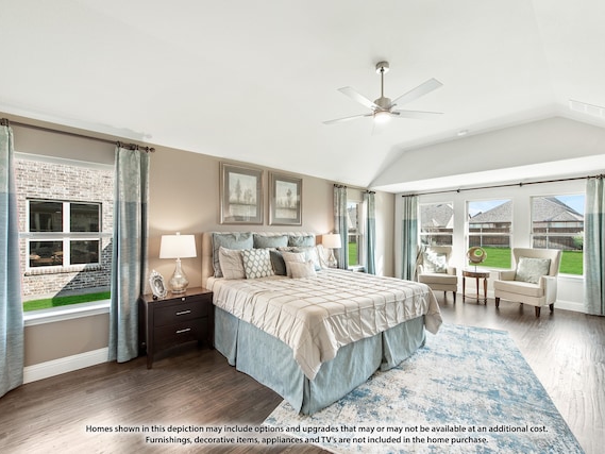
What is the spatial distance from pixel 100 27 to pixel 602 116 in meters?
5.04

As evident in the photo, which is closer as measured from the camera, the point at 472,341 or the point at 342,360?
the point at 342,360

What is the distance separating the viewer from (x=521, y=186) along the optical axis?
5.07 meters

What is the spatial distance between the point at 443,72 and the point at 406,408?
3.11 m

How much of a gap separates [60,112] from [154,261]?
1.72 meters

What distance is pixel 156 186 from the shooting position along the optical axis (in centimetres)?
336

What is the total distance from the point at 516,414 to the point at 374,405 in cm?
105

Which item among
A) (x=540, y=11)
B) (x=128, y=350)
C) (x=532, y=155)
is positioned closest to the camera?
(x=540, y=11)

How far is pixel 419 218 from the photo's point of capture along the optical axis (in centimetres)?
660

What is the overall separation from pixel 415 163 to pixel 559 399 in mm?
4115

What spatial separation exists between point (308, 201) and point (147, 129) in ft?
9.00

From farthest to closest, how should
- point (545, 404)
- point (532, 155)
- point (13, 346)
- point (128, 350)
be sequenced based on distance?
point (532, 155) → point (128, 350) → point (13, 346) → point (545, 404)

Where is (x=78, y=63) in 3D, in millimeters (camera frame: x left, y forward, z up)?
(1851, 2357, 1358)

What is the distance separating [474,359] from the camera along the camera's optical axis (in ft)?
9.14

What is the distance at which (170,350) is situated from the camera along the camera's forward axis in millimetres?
3221

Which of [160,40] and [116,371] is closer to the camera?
[160,40]

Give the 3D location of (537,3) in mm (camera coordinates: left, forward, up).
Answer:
(-1532, 1678, 1452)

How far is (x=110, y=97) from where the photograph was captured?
2.71m

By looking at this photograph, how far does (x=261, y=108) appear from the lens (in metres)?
3.40

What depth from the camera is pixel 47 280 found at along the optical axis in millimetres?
3925

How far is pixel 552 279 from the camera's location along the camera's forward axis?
4.21m

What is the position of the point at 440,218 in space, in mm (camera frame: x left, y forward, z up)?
(-3346, 6345, 203)
